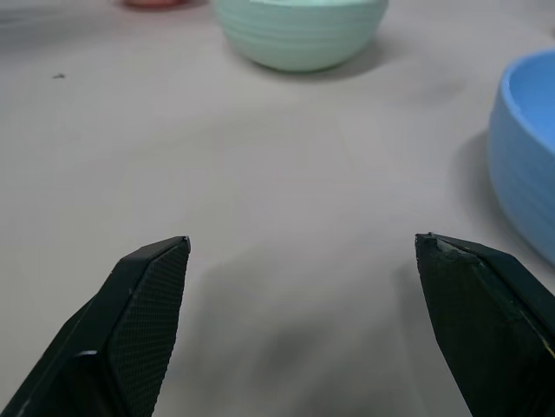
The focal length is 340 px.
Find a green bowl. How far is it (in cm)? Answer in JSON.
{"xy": [301, 29], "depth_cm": 19.8}
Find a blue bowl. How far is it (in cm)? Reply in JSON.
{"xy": [526, 150], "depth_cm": 11.4}
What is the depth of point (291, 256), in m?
0.134
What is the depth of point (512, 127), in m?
0.119
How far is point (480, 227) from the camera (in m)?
0.146
